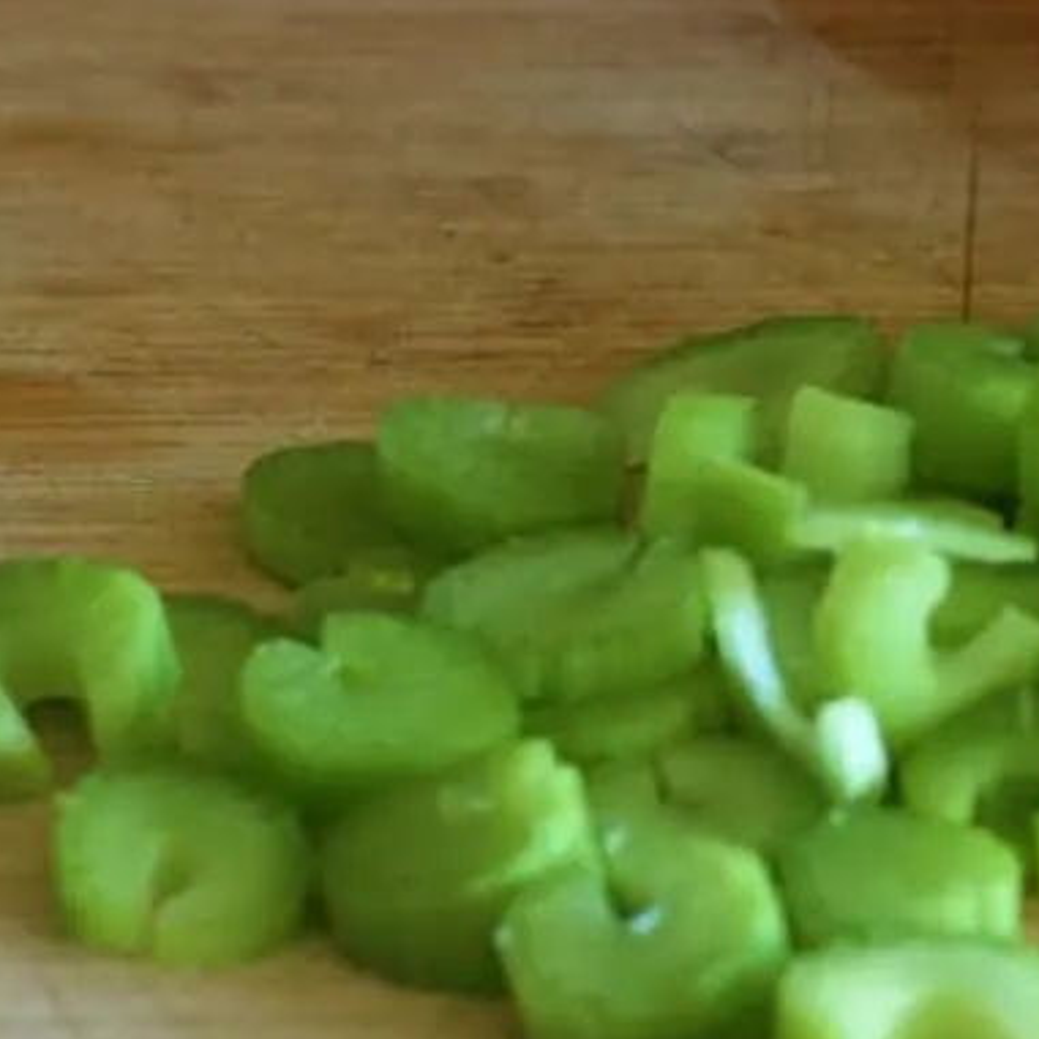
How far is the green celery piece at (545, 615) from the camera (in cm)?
51.5
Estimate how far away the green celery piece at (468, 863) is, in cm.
49.1
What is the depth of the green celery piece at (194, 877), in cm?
49.5
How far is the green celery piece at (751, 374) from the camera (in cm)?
55.3
